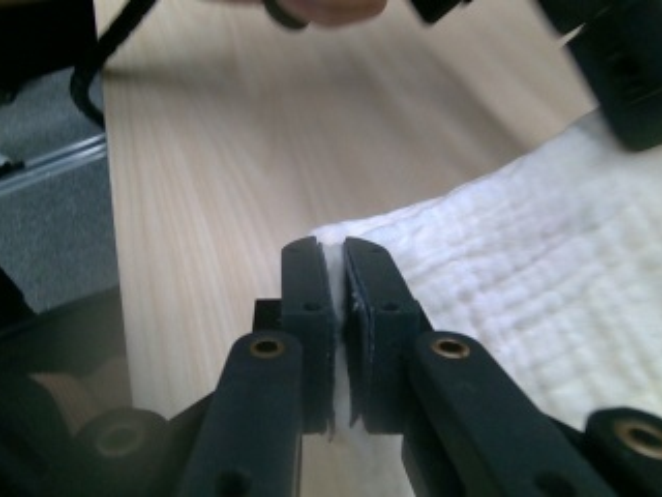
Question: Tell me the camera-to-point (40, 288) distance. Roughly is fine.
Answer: ~96 cm

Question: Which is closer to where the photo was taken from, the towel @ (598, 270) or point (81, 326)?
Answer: the towel @ (598, 270)

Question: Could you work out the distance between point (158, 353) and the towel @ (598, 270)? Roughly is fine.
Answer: ~14 cm

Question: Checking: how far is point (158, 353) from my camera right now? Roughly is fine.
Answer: ~15 cm

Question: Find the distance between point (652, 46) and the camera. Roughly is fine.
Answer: ~12 cm

